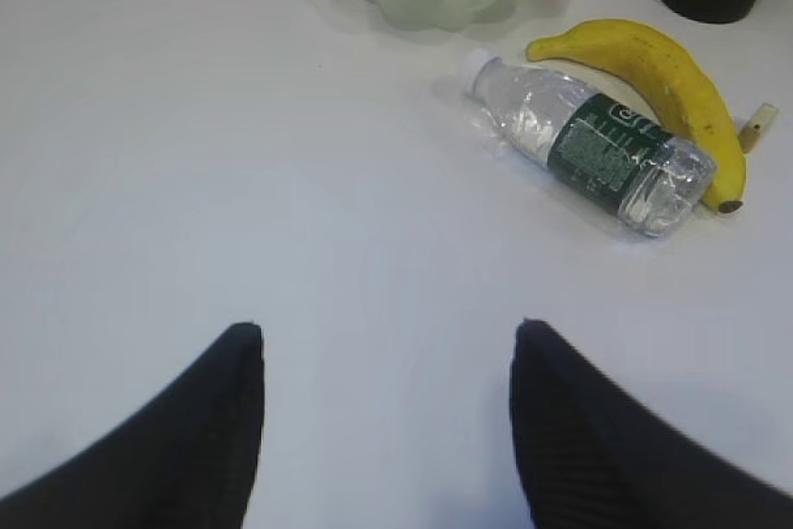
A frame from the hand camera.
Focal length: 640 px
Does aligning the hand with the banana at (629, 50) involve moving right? yes
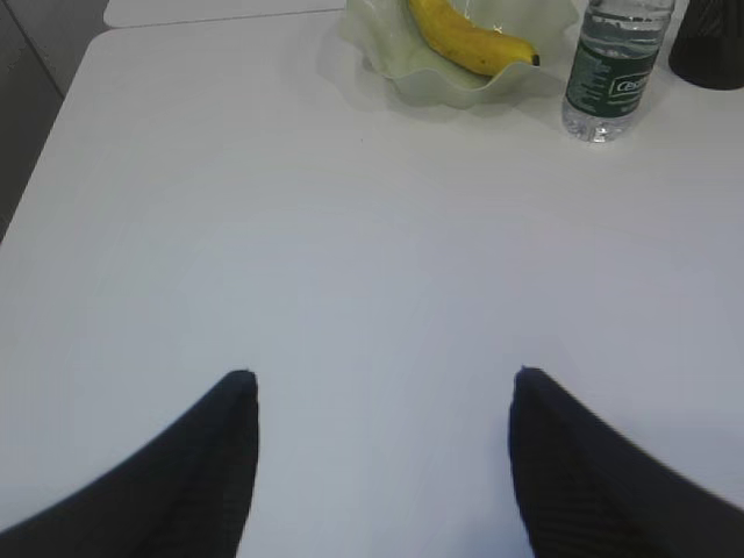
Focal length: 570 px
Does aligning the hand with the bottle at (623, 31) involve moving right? yes
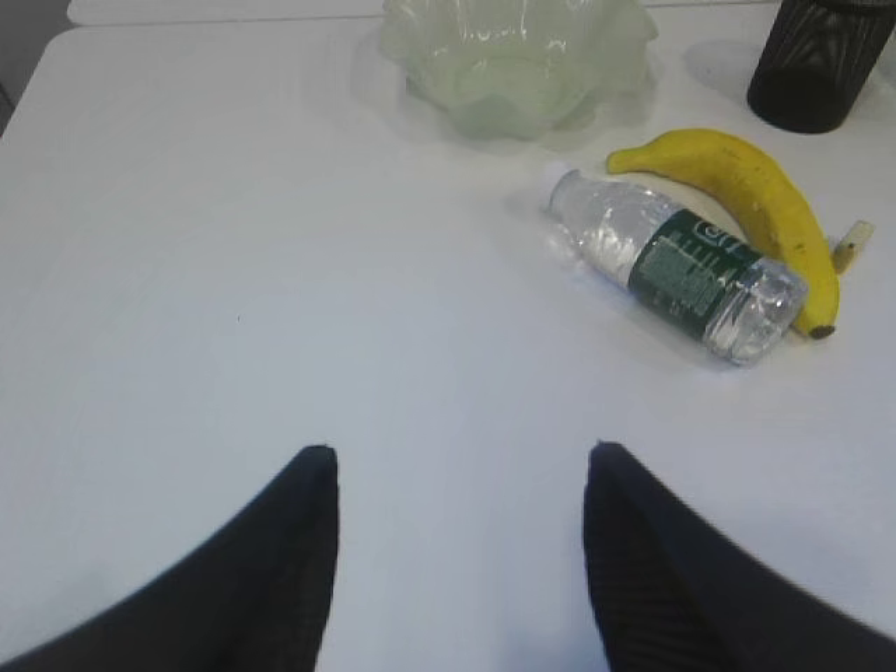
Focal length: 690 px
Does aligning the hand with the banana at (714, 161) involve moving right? yes
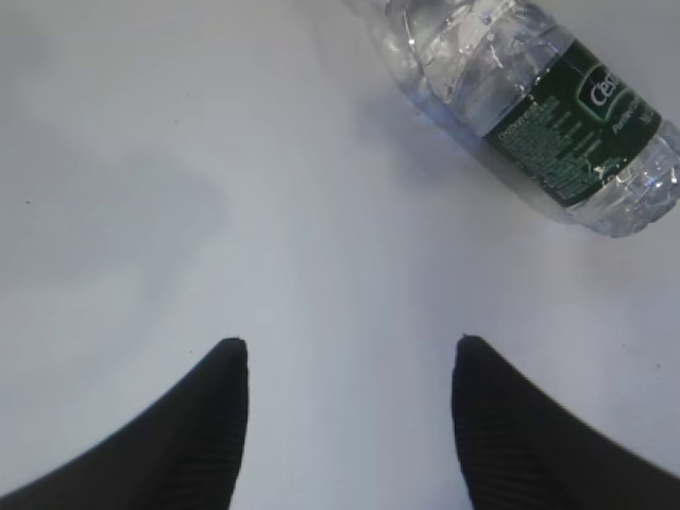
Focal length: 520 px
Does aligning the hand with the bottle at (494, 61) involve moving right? yes
